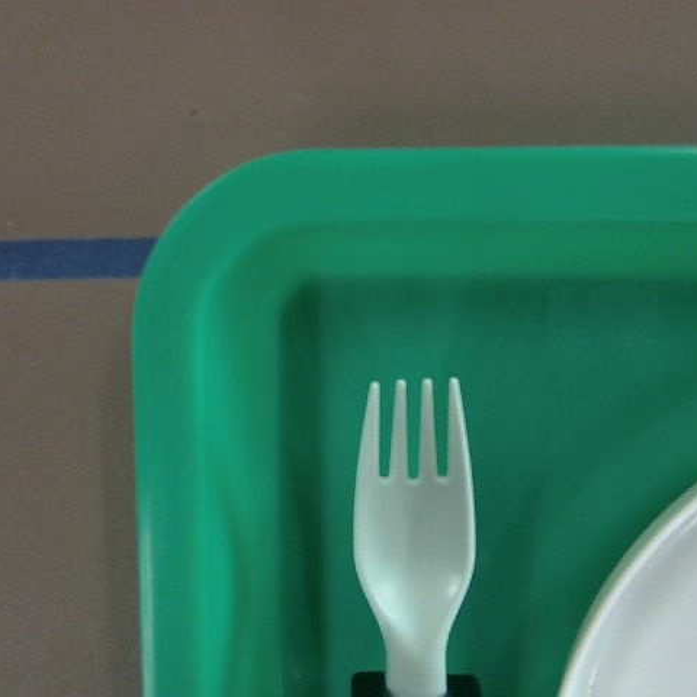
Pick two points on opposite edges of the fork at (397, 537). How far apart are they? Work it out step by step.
True size ≈ 2.7 cm
Opposite edges: (353, 537), (475, 537)
Apparent size = 475 − 353 = 122 px
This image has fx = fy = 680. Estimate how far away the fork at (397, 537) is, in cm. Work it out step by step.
Depth = focal length × true size / apparent size = 680 × 2.7 / 122 = 15.0 cm
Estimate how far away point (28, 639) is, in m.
0.190
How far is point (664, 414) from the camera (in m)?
0.175
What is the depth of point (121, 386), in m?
0.183
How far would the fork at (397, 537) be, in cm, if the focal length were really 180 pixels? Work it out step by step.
Depth = focal length × true size / apparent size = 180 × 2.7 / 122 = 4.0 cm
